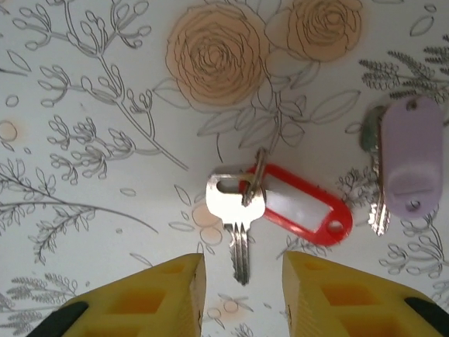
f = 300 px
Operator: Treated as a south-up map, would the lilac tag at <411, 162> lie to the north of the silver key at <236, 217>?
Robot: no
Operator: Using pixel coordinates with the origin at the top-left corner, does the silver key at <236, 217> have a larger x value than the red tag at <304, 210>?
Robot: no
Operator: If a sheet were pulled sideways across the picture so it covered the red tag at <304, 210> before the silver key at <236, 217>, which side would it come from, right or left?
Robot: right
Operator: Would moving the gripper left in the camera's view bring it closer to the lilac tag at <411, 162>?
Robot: no
